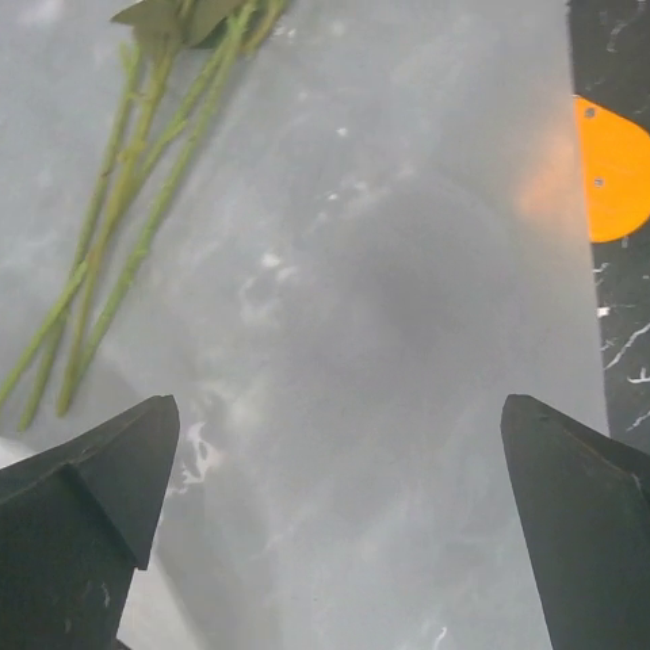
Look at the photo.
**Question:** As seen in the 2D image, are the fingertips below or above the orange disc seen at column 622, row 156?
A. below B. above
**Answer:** A

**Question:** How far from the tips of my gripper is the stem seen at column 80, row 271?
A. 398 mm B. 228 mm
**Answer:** B

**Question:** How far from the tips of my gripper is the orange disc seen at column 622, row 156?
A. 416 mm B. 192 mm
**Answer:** B

